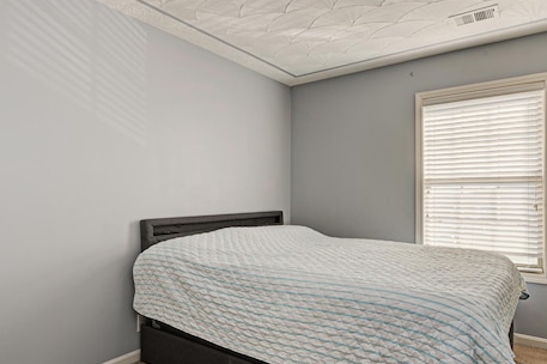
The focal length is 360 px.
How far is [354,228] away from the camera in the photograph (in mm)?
3617

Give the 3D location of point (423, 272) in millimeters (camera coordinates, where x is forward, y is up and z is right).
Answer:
(1745, -459, 758)

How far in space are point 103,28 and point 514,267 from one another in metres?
3.04

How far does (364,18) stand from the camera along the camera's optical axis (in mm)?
2552

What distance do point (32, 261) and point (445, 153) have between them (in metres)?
3.18

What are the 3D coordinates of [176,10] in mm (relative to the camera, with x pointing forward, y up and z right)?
(2507, 1154, -650)

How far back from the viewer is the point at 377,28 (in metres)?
2.70

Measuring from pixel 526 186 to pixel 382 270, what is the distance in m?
1.78

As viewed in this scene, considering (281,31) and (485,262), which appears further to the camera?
(281,31)

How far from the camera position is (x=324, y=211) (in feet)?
12.6

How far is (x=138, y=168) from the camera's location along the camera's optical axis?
262 centimetres

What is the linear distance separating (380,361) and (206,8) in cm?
234

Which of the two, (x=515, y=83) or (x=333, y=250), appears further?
(x=515, y=83)

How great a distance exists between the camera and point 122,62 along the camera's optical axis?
255 centimetres

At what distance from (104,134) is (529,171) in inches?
124

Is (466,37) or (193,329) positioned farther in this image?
(466,37)

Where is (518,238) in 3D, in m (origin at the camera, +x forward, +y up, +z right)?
(2.74, -0.46, 1.97)

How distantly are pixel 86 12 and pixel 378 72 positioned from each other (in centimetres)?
251

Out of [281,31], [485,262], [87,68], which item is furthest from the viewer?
[281,31]

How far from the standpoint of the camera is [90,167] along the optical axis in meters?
2.34

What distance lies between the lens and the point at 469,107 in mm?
3034

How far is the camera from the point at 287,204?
4.08 m

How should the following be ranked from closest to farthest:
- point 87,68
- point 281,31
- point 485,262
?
1. point 485,262
2. point 87,68
3. point 281,31
